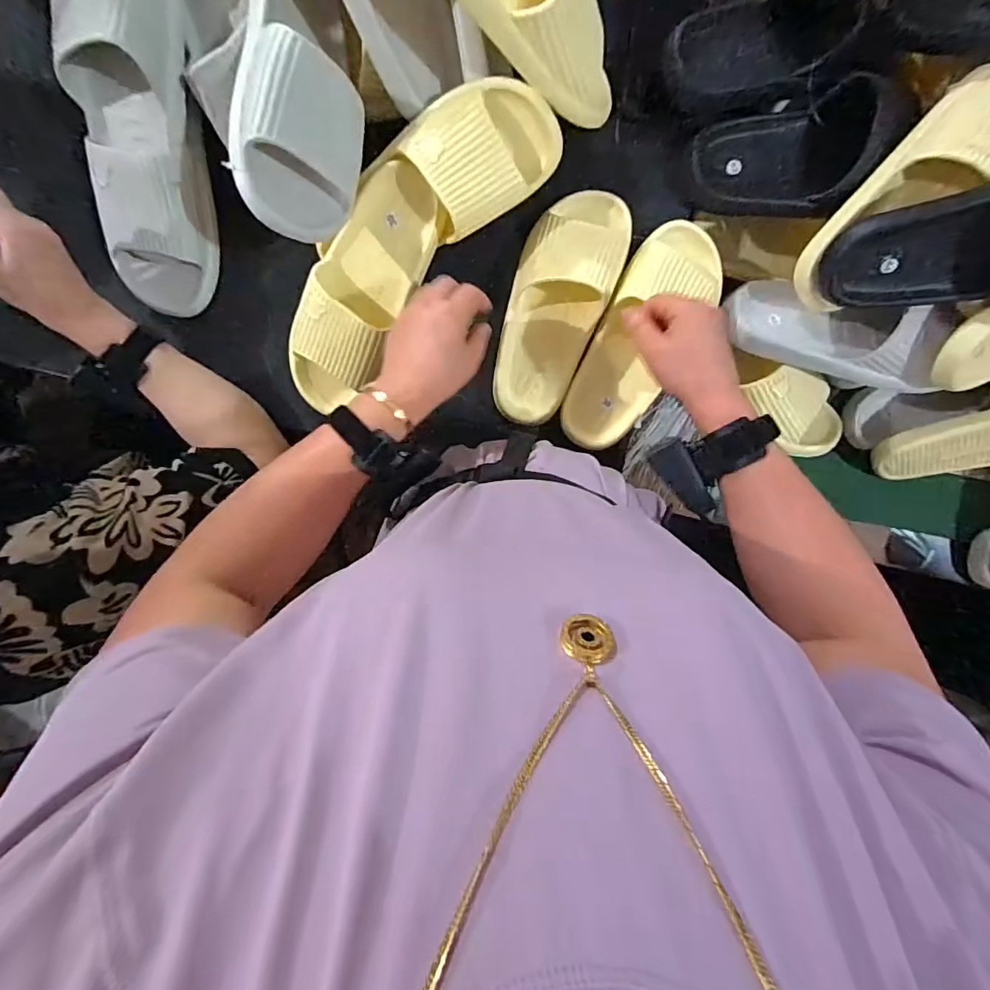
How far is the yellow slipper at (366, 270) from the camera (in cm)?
49.7
